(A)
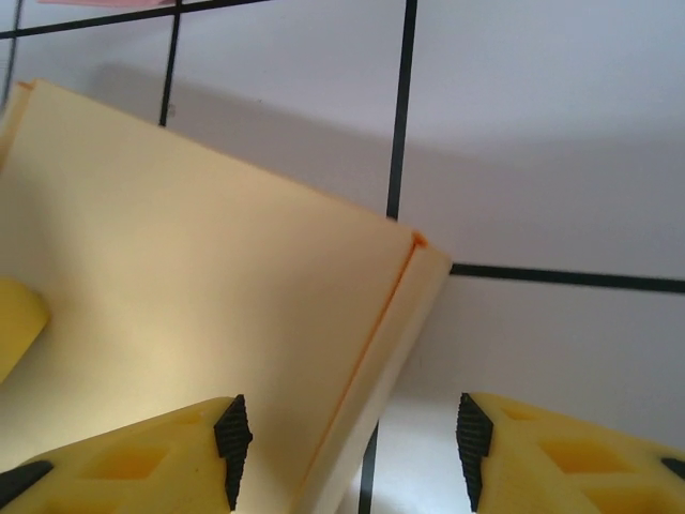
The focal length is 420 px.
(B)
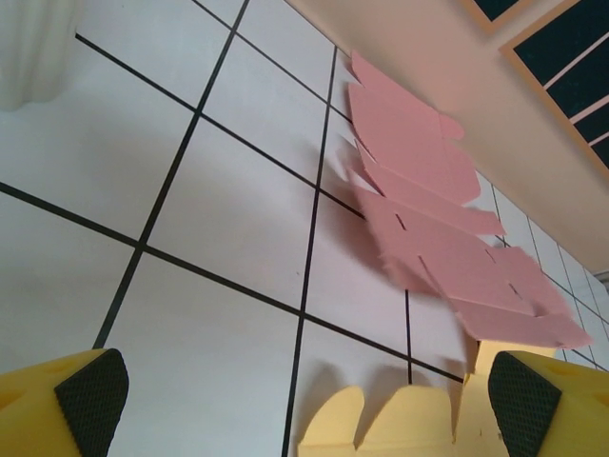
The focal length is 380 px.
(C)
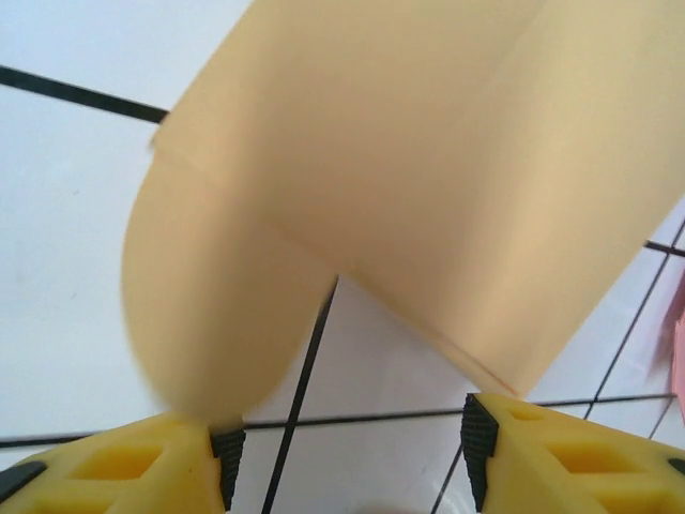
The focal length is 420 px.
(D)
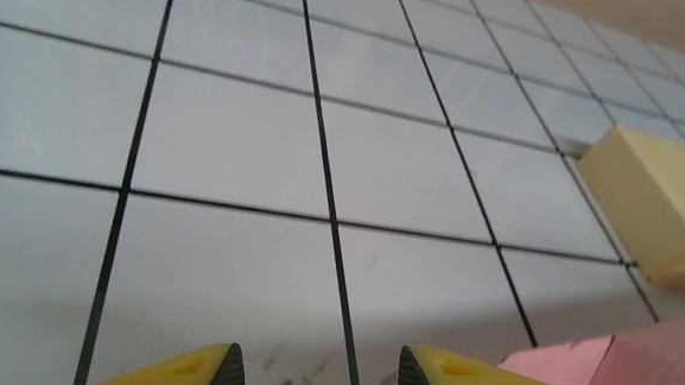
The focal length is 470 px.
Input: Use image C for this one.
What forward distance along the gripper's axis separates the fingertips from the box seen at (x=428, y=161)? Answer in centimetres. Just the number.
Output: 7.6
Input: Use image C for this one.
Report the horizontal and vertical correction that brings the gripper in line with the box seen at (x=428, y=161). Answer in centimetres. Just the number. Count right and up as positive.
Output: +2.7, +3.9
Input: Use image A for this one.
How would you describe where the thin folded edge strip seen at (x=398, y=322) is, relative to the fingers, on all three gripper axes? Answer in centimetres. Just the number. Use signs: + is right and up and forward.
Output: +1.1, +1.5, +1.6
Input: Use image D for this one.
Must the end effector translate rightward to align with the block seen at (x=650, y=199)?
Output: yes
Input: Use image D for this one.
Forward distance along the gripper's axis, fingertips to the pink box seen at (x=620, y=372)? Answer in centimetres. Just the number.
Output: 4.9
